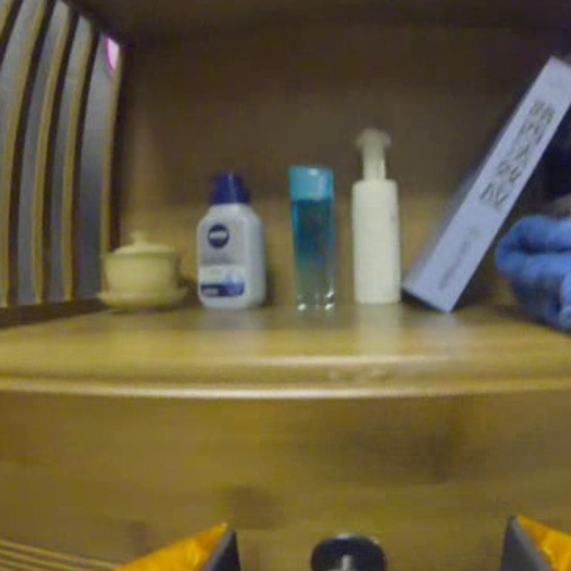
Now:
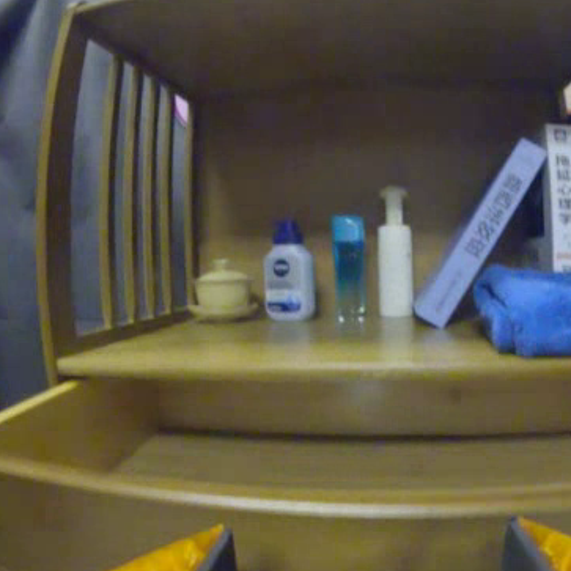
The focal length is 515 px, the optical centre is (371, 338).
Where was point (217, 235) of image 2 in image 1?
[143, 205]
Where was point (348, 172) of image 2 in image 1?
[314, 126]
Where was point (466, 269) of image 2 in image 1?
[483, 226]
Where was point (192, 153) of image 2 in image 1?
[117, 106]
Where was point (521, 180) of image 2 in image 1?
[553, 108]
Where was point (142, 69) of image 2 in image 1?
out of view
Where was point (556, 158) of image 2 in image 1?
out of view
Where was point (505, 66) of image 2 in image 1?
out of view
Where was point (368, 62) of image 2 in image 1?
out of view
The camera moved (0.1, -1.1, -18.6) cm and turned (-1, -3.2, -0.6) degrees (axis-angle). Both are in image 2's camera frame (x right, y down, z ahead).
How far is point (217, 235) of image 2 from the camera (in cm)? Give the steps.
Same point in image 1: (143, 205)
Lens distortion: too large to triangulate
Depth by eye ≈ 71.4 cm
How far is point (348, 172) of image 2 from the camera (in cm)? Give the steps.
Same point in image 1: (314, 126)
Lens distortion: too large to triangulate
Depth by eye ≈ 68.8 cm
